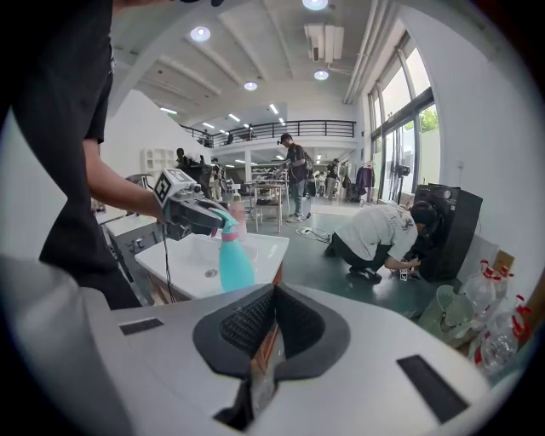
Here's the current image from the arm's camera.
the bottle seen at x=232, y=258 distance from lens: 0.26 m
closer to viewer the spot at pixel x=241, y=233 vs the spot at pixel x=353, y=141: the spot at pixel x=241, y=233
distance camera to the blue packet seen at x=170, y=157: no blue packet in view
